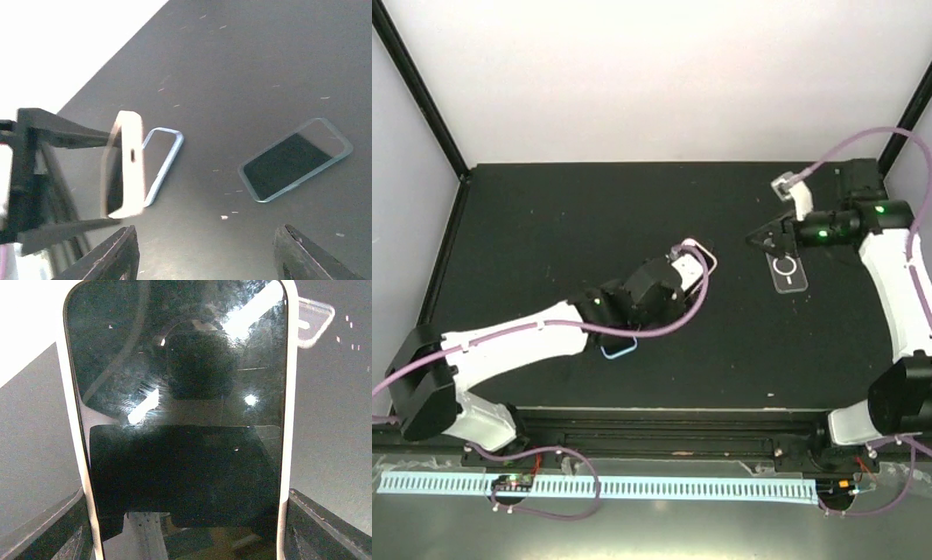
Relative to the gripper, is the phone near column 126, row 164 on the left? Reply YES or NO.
YES.
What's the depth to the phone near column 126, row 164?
171 mm.
